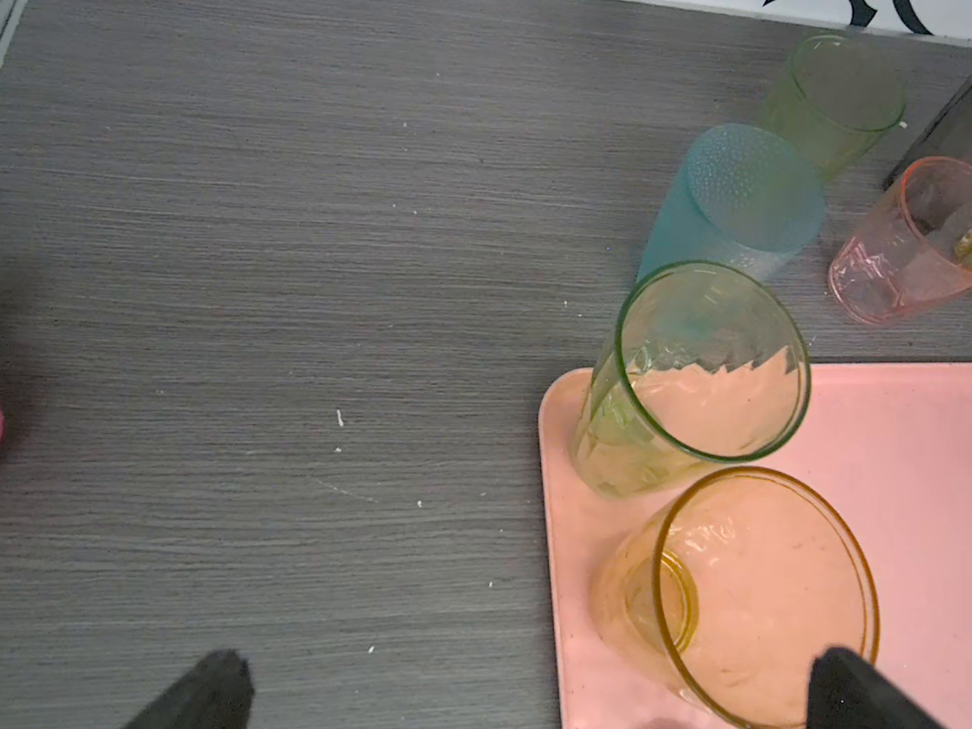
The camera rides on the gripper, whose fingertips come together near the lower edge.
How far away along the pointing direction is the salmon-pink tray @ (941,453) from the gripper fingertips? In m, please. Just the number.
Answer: 0.265
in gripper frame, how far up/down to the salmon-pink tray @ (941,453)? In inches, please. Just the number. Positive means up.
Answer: -5.9
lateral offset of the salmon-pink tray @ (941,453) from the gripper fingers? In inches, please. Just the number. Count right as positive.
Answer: 11.5
